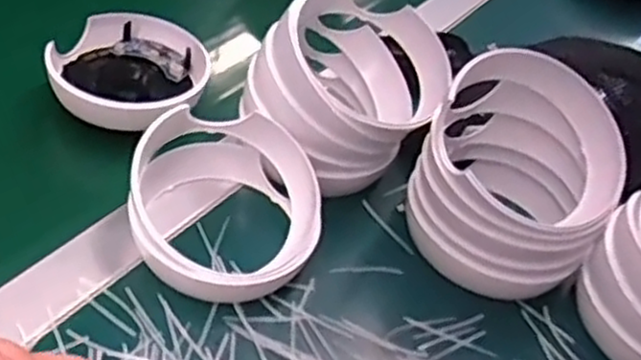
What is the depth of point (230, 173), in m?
0.443
